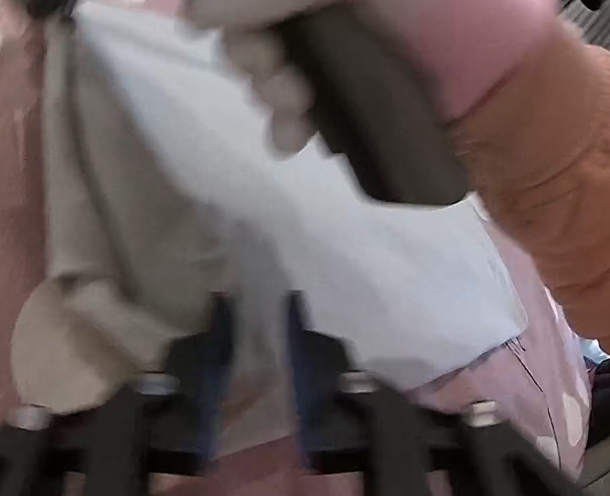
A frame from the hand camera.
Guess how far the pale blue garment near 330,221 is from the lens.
Looks like 25.2cm.
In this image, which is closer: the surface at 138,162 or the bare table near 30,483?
I don't see the bare table anywhere in the frame.
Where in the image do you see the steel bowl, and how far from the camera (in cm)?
No steel bowl in view, so I can't say.
